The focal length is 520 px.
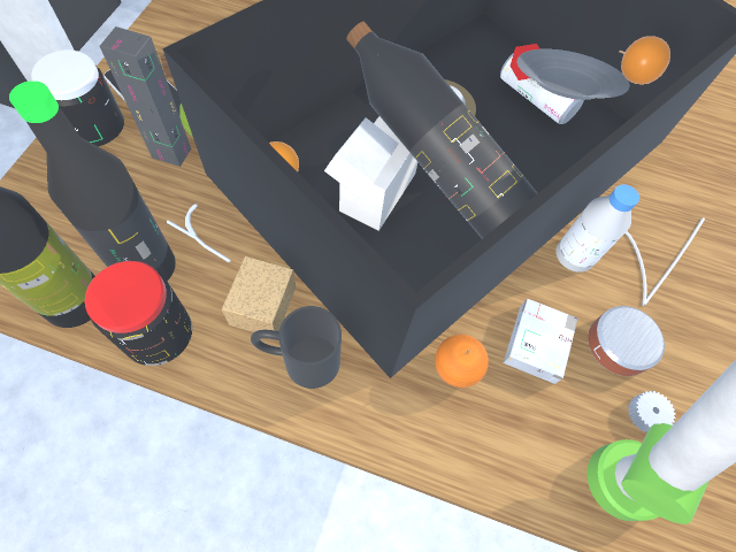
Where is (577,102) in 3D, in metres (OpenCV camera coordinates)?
(0.324, -0.267, 0.809)

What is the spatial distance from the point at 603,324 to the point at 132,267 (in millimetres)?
560

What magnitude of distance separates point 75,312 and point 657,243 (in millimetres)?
787

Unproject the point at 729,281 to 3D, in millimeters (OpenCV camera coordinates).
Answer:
(511, 7, 741)

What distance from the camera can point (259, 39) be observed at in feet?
2.10

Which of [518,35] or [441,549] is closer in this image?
[518,35]

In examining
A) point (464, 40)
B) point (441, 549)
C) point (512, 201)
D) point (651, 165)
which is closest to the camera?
point (512, 201)

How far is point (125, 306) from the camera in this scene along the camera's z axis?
53.8 centimetres

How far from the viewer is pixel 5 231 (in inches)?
19.03

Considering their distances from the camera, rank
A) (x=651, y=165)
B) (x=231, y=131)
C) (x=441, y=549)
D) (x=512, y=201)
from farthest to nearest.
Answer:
(x=441, y=549) > (x=651, y=165) > (x=512, y=201) > (x=231, y=131)

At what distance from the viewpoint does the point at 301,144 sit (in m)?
0.80

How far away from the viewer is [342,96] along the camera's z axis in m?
0.84

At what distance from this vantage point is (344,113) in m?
0.83

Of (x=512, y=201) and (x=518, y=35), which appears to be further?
(x=518, y=35)

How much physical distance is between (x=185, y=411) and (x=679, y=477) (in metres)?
1.17

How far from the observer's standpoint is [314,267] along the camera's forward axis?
0.61m

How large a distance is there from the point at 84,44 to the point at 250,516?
172.4 cm

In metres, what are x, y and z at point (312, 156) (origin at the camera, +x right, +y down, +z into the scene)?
(-0.084, -0.179, 0.788)

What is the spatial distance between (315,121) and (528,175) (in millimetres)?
339

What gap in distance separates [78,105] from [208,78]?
0.21 metres

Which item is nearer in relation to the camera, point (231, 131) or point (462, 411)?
point (231, 131)

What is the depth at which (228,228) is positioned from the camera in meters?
0.73

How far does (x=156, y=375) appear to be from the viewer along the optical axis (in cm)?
63.1
